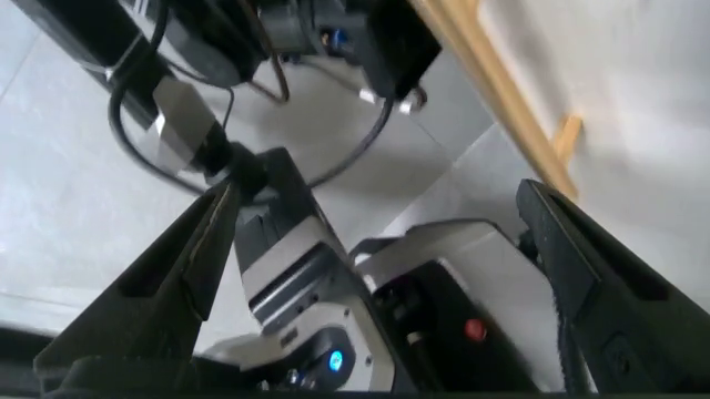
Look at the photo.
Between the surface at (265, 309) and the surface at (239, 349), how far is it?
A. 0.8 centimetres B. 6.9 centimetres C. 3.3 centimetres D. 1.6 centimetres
B
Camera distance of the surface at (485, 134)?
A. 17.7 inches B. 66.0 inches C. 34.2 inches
C
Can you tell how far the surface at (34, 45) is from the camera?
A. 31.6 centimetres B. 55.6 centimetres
B
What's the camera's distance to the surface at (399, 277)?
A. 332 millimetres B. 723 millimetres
B
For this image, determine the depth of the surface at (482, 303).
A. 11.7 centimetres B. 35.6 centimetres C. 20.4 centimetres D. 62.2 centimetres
D
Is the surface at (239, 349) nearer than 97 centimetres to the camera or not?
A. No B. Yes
B
